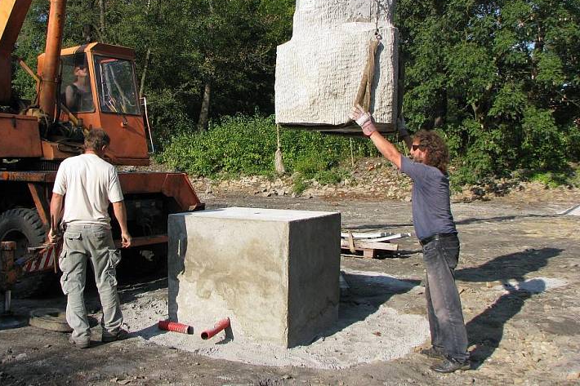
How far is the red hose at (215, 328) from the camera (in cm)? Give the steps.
Endpoints: (200, 338), (230, 320)
True size ≈ 27.6 cm
Apparent size = √((230 − 200)² + (338 − 320)²) = 35 px
Focal length ≈ 590 px
Depth = focal length × true size / apparent size = 590 × 27.6 / 35 = 465.3 cm
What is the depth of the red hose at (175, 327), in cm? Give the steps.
Endpoints: (157, 323), (193, 329)
True size ≈ 31.3 cm
Apparent size = √((193 − 157)² + (329 − 323)²) = 36 px
Depth = focal length × true size / apparent size = 590 × 31.3 / 36 = 513.0 cm
